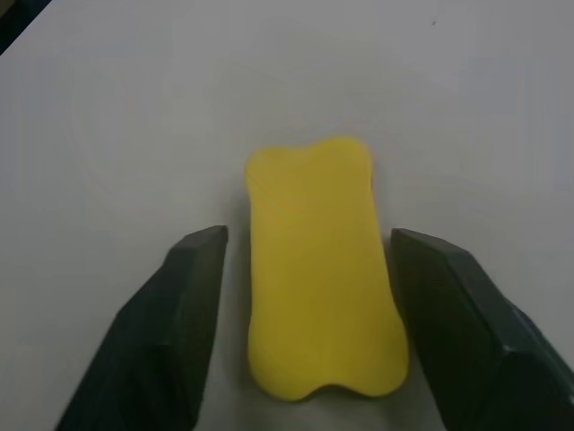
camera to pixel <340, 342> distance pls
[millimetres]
Approximately 81 mm.
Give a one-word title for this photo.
Grasping
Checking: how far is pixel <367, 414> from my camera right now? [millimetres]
It's roughly 79 mm from the lens.
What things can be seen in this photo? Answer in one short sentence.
A yellow bone-shaped object lies on a pale grey surface between two dark gripper fingers.
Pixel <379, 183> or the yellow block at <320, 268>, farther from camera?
Pixel <379, 183>, it's more distant.
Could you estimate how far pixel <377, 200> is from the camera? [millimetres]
Estimated at 106 mm.
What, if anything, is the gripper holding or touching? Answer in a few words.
Possibly touching the yellow object
